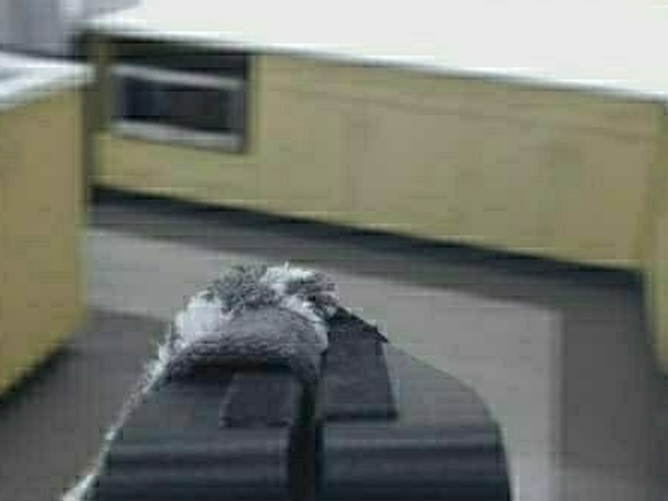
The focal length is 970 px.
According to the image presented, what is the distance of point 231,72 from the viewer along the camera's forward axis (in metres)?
3.877

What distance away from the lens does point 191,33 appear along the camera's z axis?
12.754ft

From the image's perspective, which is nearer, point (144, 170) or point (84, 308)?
point (84, 308)

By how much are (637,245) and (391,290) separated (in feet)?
3.227

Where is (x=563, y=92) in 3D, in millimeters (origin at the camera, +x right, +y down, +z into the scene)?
(854, -591, 3591)

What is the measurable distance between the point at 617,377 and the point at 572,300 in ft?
1.970

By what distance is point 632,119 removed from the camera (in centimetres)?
356.8

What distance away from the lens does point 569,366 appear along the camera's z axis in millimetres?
3084

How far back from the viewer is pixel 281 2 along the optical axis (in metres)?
4.018

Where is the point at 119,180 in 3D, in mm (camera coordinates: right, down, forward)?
(-915, -298, 4150)

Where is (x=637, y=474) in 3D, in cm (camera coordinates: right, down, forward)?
(79.7, 59.2, 251.8)

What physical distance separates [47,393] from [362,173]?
165.8 centimetres

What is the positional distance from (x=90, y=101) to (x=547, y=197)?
1.877 m

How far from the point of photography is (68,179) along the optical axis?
268.4 cm

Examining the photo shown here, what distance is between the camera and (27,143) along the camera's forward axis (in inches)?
96.15

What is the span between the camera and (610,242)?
3.732 meters

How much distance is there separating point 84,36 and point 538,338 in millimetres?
2175

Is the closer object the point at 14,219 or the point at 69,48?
the point at 14,219

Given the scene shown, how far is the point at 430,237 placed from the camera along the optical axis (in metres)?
3.938

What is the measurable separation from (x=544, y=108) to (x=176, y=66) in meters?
1.470

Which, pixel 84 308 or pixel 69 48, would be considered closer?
pixel 84 308
